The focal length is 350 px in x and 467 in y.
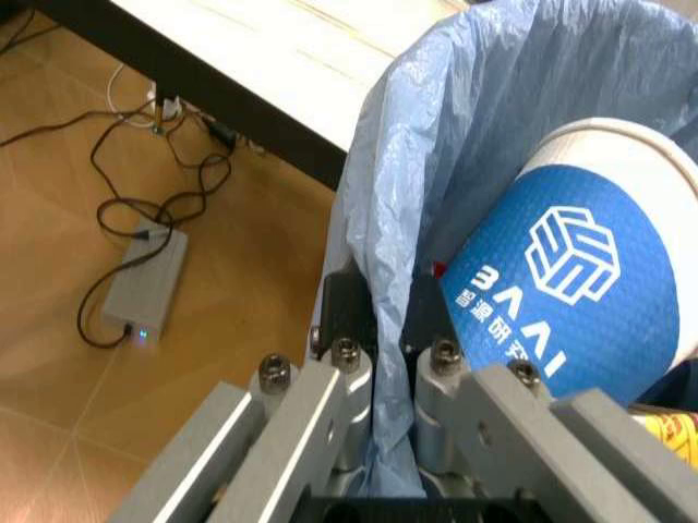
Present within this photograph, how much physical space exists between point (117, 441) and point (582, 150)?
933 millimetres

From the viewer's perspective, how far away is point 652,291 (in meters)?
0.12

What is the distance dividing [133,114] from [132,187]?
0.855 ft

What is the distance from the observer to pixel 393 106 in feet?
0.35

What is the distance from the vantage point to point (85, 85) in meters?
1.19

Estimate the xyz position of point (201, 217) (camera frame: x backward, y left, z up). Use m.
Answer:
(-1.140, 0.470, 0.117)

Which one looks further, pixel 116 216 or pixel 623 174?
pixel 116 216

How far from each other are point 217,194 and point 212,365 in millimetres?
480

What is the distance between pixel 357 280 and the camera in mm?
113

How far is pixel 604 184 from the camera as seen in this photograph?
0.400ft

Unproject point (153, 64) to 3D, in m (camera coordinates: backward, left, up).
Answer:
(-0.291, 0.161, 0.125)

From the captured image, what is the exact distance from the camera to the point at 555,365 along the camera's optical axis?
4.26 inches

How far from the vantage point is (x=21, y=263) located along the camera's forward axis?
0.85 metres

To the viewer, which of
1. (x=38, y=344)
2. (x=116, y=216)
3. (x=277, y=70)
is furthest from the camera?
(x=116, y=216)

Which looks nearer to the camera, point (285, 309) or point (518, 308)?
point (518, 308)

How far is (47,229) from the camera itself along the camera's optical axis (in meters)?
0.92

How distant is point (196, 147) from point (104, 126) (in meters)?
0.28

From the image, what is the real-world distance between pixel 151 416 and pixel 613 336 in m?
0.93

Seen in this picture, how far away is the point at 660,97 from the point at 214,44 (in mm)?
281

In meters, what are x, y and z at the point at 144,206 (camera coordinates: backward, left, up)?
(-1.070, 0.616, 0.135)

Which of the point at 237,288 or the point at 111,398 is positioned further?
the point at 237,288

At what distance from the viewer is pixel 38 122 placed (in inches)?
41.18

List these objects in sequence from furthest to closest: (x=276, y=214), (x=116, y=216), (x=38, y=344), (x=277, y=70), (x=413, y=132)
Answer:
(x=276, y=214), (x=116, y=216), (x=38, y=344), (x=277, y=70), (x=413, y=132)
